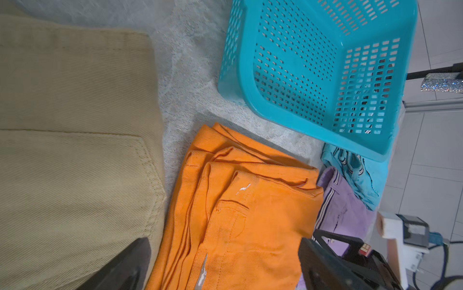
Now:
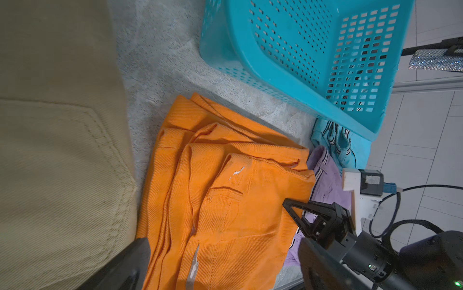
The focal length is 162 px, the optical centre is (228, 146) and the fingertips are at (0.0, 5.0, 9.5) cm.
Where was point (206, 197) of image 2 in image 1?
[216, 208]
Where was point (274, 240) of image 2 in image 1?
[282, 259]
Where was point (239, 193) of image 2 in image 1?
[246, 207]
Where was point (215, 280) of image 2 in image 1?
[221, 289]
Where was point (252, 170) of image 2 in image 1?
[258, 188]
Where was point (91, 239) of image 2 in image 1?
[130, 236]
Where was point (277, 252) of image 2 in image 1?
[288, 270]
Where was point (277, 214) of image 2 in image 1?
[285, 233]
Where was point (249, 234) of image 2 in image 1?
[253, 248]
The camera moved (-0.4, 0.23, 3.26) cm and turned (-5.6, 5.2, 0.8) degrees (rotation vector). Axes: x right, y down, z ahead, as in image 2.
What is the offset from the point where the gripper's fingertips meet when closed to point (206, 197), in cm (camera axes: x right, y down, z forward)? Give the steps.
In image 1: (216, 208)
Lens distortion: small
With the camera's turn undone = (216, 208) rotated by (5.6, -5.2, -0.8) degrees = (202, 191)
Disparity in y = 191 - 197 = -6 px, too small to triangulate
Depth by eye ≈ 18.8 cm
Right of the camera ≈ -2.5 cm
Down from the camera ≈ 5.4 cm
From the fingertips = (right, down, depth) - fingertips = (-2.5, 5.4, 18.8) - (0.0, 5.0, 9.5) = (-2.5, 0.4, 9.3) cm
If I closed now, would that point be between the fingertips? no
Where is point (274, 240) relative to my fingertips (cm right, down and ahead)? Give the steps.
In image 1: (282, 259)
Lens distortion: small
With the camera's turn undone = (282, 259) rotated by (5.6, -5.2, -0.8) degrees = (265, 234)
Disparity in x = 265 - 274 = -9 px, too small to triangulate
Depth by eye ≈ 28.3 cm
Right of the camera ≈ 8.1 cm
Down from the camera ≈ 15.3 cm
From the fingertips = (right, down, depth) - fingertips = (8.1, 15.3, 28.3) - (0.0, 5.0, 9.5) = (8.1, 10.3, 18.8) cm
If I closed now, would that point be between the fingertips? no
